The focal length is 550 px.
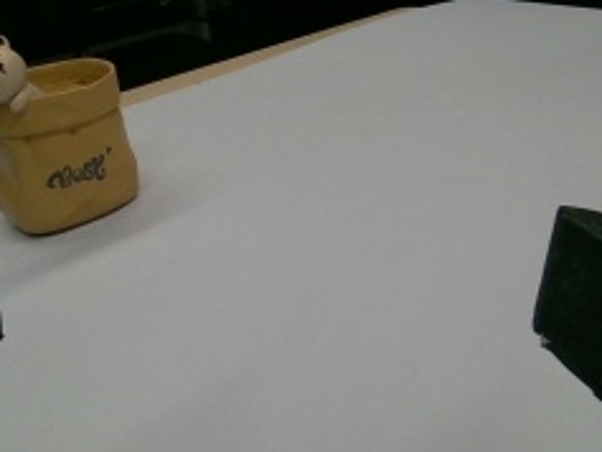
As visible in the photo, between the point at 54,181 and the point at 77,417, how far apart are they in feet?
0.455

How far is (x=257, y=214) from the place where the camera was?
30.5 cm

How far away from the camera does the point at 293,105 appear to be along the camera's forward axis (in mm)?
439

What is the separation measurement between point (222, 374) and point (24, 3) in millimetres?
1877

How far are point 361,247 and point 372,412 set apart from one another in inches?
3.86

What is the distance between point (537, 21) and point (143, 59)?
3.408ft

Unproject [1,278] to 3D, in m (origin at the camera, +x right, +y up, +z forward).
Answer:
(-0.152, -0.027, 0.263)

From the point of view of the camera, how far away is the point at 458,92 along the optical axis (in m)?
0.440

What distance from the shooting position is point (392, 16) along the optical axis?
0.661m

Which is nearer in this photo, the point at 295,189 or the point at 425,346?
the point at 425,346

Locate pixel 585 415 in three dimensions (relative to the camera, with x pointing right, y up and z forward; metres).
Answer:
(0.092, -0.062, 0.192)

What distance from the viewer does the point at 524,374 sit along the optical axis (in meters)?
0.206

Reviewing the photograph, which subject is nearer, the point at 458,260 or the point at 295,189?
the point at 458,260

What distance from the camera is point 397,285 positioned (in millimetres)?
250

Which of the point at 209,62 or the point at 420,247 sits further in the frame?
the point at 209,62

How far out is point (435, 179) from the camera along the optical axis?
328 millimetres

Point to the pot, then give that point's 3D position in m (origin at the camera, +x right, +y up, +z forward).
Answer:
[62, 148], at (-0.125, 0.041, 0.276)

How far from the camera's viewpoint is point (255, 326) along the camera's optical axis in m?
0.230
